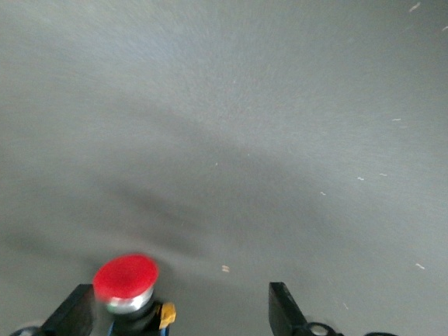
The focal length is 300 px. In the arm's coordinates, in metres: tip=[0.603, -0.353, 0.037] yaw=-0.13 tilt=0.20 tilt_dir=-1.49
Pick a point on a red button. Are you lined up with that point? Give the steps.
Red button: at (128, 291)
Going straight down, the gripper lands at: (183, 265)
Offset right in the picture ≈ -0.031 m
Offset up in the picture ≈ 0.001 m
Picture right, in the arm's axes = (cos(yaw), sin(yaw)) = (cos(-0.13), sin(-0.13)) = (0.992, -0.130)
Picture up, in the arm's axes = (-sin(yaw), cos(yaw)) = (0.130, 0.992)
Move = offset right * picture right + offset up * picture up = -0.031 * (0.992, -0.130) + 0.001 * (0.130, 0.992) = (-0.031, 0.005) m
Target = tip + move = (0.603, -0.353) + (-0.031, 0.005) = (0.572, -0.348) m
Length of the move = sqrt((-0.031)^2 + 0.005^2) = 0.031 m
Lined up (within 0.02 m)? 0.031 >= 0.02, so no
